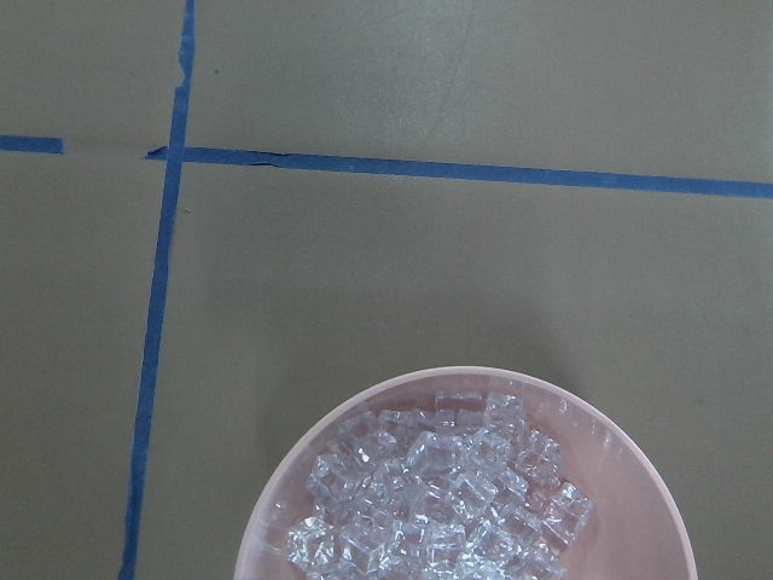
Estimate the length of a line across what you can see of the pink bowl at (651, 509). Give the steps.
Actual size ≈ 17.1 cm
Edges: (273, 473), (657, 473)
Apparent size = 657 - 273 = 384 px
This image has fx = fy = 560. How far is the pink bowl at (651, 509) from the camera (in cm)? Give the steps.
Depth = focal length * actual size / apparent size = 560 * 17.1 / 384 = 24.9 cm
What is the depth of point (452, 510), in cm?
29.3
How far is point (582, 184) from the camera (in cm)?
36.9
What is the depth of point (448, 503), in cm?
29.3
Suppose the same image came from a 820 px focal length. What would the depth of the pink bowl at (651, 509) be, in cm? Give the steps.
Depth = focal length * actual size / apparent size = 820 * 17.1 / 384 = 36.5 cm
